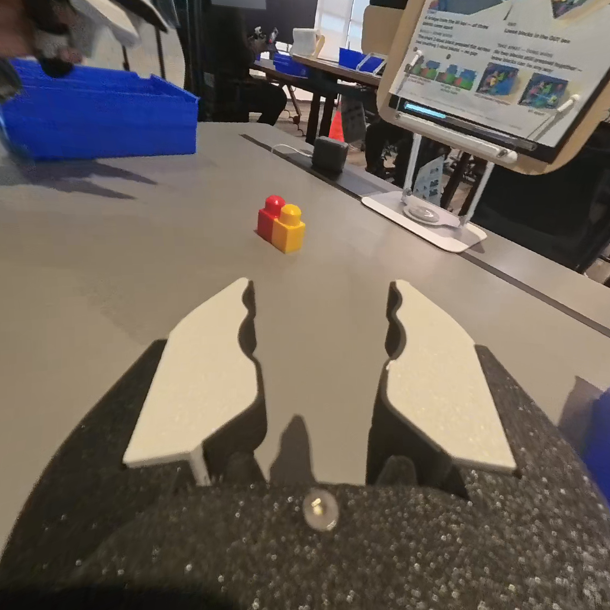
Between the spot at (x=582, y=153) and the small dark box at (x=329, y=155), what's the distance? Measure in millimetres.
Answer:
833
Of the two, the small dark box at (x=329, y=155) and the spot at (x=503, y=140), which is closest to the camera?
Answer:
spot at (x=503, y=140)
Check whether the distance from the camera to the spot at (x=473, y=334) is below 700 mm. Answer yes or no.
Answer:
yes
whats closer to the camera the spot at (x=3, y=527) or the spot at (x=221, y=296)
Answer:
spot at (x=221, y=296)
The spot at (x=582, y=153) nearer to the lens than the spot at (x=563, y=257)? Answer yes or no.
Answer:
yes
